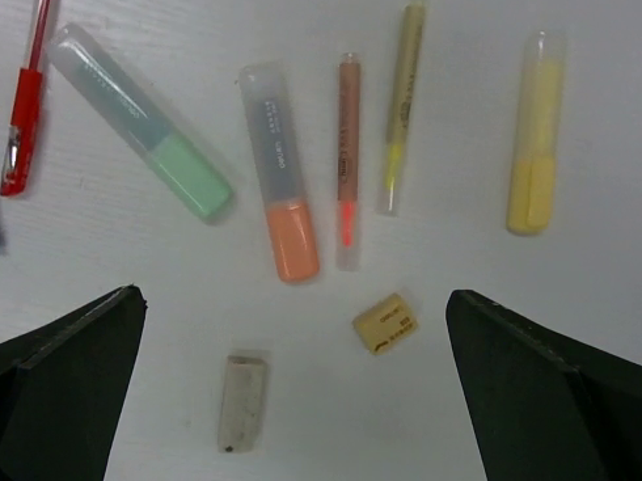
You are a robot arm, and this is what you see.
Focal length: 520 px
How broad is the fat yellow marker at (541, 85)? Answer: 0.9 in.
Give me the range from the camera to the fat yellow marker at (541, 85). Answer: 11.7 in.
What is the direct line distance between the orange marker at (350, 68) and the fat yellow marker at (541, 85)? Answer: 4.5 in.
